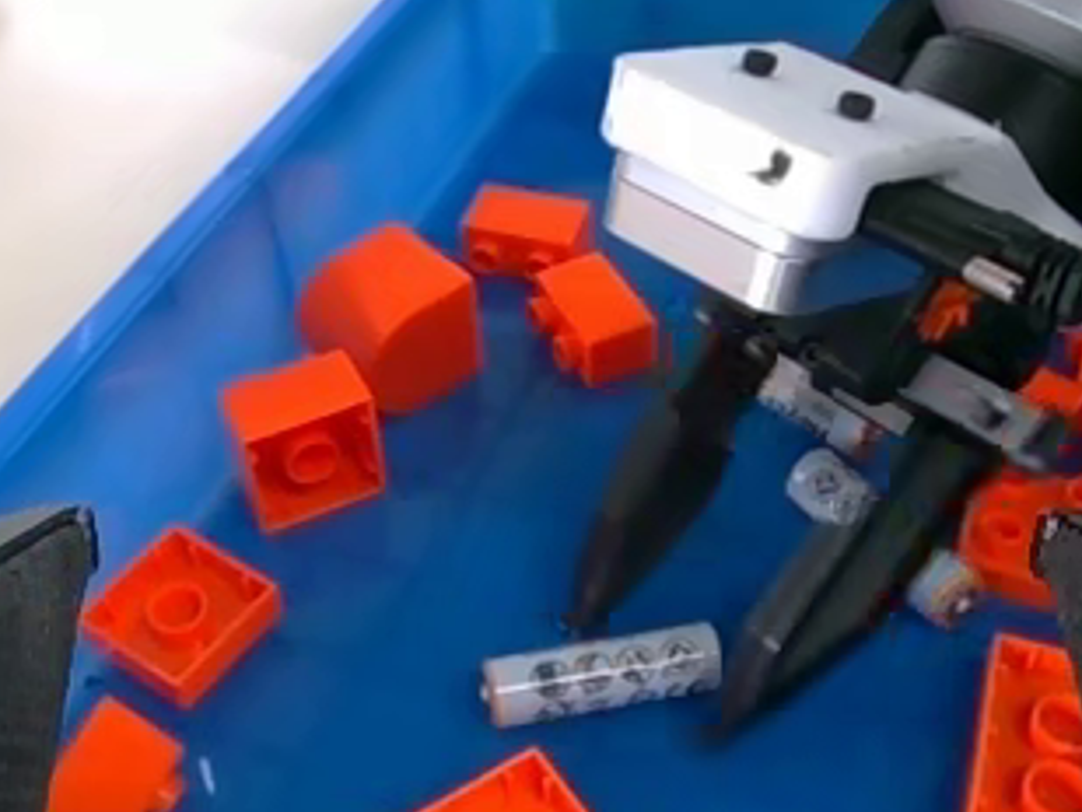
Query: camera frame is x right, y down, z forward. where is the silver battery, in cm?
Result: (4.3, 3.7, 25.7)
